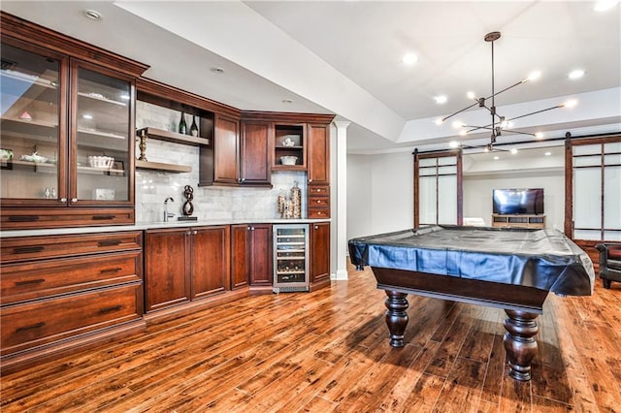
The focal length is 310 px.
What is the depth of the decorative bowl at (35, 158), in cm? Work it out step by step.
Opposite edges: (21, 155), (47, 159)
Actual size ≈ 20.6 cm
Apparent size = √((47 - 21)² + (159 - 155)²) = 26 px
Distance = focal length · actual size / apparent size = 310 · 20.6 / 26 = 245.6 cm
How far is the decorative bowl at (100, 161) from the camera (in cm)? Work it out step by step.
Opposite edges: (87, 162), (114, 162)
Actual size ≈ 23.8 cm
Apparent size = 114 - 87 = 27 px
Distance = focal length · actual size / apparent size = 310 · 23.8 / 27 = 273.3 cm
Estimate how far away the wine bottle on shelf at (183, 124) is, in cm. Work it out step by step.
Opposite edges: (182, 111), (182, 134)
Actual size ≈ 28.1 cm
Apparent size = 134 - 111 = 23 px
Distance = focal length · actual size / apparent size = 310 · 28.1 / 23 = 378.7 cm
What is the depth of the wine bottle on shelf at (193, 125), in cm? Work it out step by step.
Opposite edges: (194, 115), (194, 136)
Actual size ≈ 26.6 cm
Apparent size = 136 - 115 = 21 px
Distance = focal length · actual size / apparent size = 310 · 26.6 / 21 = 392.7 cm
